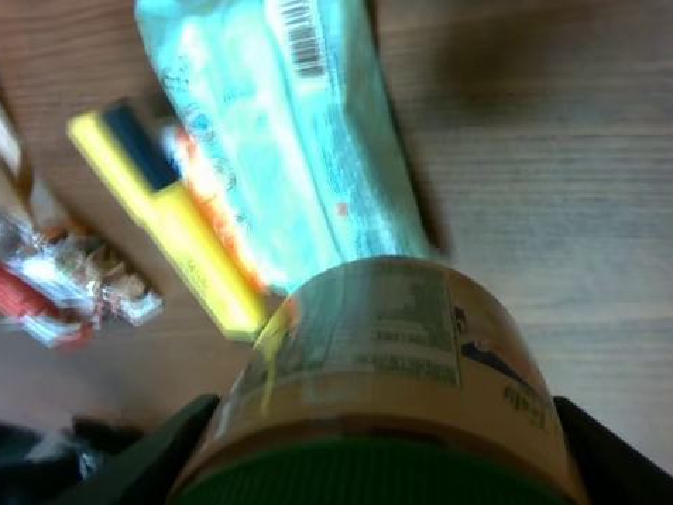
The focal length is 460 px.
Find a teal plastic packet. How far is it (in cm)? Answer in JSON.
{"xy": [265, 64], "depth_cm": 14.4}
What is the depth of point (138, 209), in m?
0.174
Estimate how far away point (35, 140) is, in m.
0.229
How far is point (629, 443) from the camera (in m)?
0.229
